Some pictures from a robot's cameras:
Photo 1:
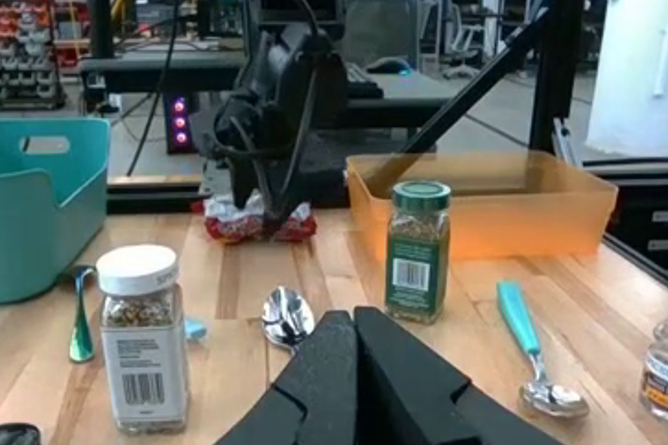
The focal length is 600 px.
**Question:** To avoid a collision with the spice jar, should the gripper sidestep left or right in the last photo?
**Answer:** Right.

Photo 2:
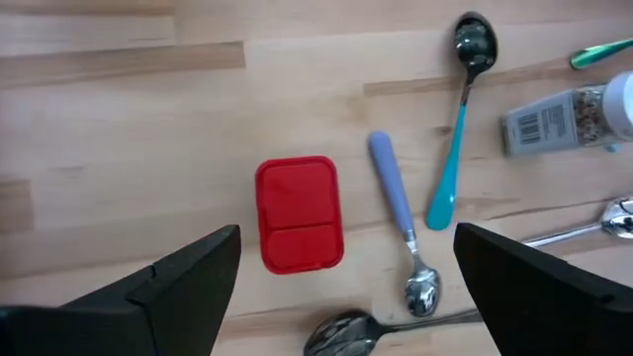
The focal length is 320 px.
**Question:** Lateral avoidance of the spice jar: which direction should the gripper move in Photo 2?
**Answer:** Left.

